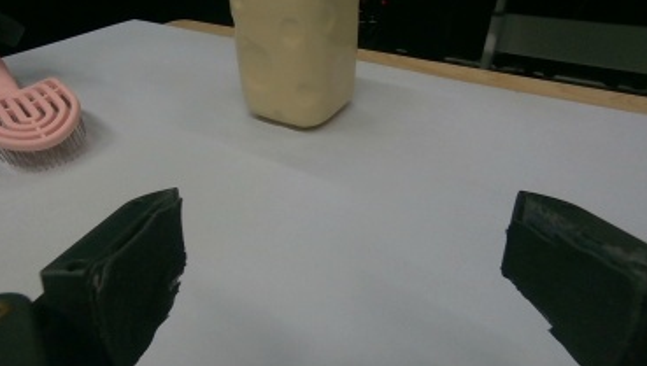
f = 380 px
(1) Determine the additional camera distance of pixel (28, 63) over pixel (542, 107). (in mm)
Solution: 111 millimeters
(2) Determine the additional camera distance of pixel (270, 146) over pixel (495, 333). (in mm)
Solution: 129 millimeters
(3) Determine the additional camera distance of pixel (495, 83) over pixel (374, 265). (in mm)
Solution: 243 millimeters
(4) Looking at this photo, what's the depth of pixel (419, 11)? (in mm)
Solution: 1716 millimeters
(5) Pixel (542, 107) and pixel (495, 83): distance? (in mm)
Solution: 108 millimeters
